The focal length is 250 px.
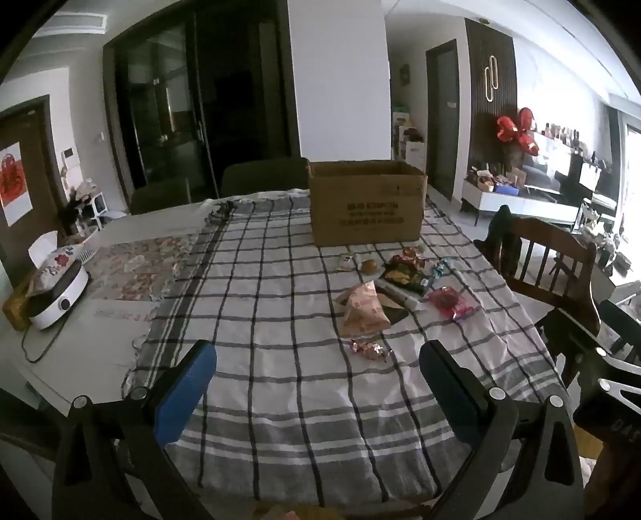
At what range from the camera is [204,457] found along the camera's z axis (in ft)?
0.632

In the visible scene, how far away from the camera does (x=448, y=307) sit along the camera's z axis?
1.089ft

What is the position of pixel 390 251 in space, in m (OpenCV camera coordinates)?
(0.152, -0.042, 0.496)

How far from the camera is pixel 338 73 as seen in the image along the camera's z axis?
1.162 meters

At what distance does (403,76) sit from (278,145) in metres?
3.529

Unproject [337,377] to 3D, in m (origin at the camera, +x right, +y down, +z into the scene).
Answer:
(0.024, 0.127, 0.280)

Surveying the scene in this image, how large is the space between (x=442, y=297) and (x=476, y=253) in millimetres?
206

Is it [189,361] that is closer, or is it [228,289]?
[189,361]

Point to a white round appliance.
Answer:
(55, 291)

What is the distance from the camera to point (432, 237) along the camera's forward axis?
20.99 inches

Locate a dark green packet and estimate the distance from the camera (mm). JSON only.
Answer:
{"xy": [404, 275], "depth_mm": 411}

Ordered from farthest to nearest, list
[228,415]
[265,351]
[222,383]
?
[265,351] > [222,383] > [228,415]

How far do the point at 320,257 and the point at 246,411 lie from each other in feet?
1.074

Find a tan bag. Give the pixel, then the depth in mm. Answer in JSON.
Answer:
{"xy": [362, 310], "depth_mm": 330}

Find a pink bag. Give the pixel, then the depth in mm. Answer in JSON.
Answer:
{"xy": [452, 302], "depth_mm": 332}

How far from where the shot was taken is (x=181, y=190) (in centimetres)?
90.5

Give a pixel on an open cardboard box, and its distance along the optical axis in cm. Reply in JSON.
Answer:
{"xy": [366, 201], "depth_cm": 45.9}

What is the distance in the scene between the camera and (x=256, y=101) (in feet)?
4.666

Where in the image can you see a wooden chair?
[549,232]

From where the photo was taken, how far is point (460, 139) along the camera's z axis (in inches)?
85.07

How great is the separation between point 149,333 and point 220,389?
188mm

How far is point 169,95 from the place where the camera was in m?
1.251

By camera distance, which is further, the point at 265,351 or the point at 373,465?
the point at 265,351
